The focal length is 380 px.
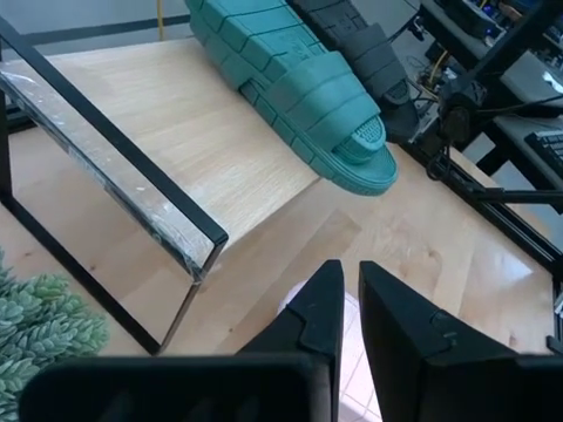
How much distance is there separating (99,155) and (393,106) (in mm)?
305

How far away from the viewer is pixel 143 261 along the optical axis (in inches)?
15.25

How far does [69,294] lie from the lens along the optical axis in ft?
0.776

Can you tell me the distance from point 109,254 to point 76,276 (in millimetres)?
34

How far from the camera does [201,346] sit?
1.181ft

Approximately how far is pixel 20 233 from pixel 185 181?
0.621 ft

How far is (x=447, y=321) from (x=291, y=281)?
382 millimetres

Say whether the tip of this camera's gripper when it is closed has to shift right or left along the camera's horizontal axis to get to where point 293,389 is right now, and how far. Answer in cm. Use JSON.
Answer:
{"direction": "left", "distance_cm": 2.0}

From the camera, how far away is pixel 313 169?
336mm

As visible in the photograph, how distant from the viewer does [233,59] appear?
13.26 inches

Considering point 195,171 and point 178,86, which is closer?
point 195,171

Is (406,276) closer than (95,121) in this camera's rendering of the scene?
No

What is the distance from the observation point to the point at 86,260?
366 millimetres

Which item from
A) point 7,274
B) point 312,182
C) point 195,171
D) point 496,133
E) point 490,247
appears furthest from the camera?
point 496,133

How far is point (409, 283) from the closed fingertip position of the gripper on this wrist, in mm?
450

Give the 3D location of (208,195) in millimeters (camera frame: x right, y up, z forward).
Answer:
(-51, 11, 274)

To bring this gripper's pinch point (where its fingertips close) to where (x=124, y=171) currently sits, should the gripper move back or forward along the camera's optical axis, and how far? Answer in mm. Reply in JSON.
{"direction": "forward", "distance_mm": 149}

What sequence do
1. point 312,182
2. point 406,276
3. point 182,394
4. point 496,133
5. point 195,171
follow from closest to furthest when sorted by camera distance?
point 182,394 → point 195,171 → point 312,182 → point 406,276 → point 496,133

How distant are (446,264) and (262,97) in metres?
0.410

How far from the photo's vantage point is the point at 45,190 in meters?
0.392

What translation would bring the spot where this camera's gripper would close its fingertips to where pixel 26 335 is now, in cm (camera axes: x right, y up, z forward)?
(-14.7, -4.2, 9.1)

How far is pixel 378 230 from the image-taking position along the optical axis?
0.559m

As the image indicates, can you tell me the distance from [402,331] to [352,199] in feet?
1.700

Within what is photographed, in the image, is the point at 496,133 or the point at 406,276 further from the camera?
the point at 496,133

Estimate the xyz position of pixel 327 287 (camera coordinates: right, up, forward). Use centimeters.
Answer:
(1.1, -1.7, 8.5)

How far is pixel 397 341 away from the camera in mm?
70

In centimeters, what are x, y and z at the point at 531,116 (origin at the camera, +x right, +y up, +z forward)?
(71.9, 27.2, 101.8)
